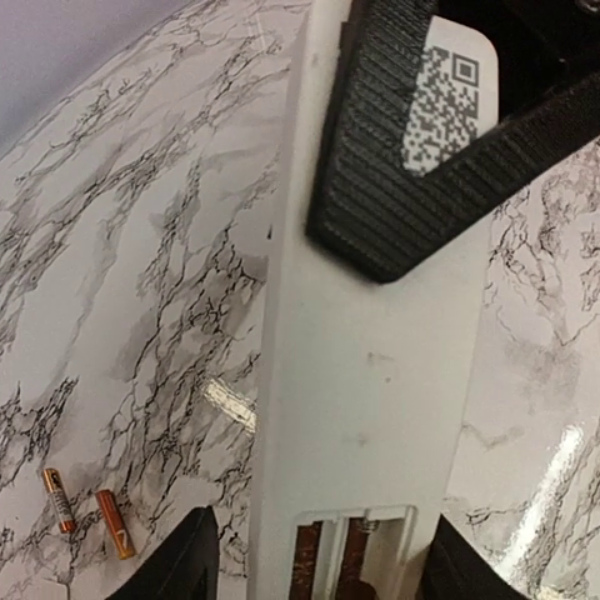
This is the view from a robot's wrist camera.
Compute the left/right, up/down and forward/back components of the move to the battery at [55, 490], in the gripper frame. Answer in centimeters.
16.0 centimetres to the left; 10.6 centimetres down; 8.7 centimetres forward.
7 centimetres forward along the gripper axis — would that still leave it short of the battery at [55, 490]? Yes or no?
Yes.
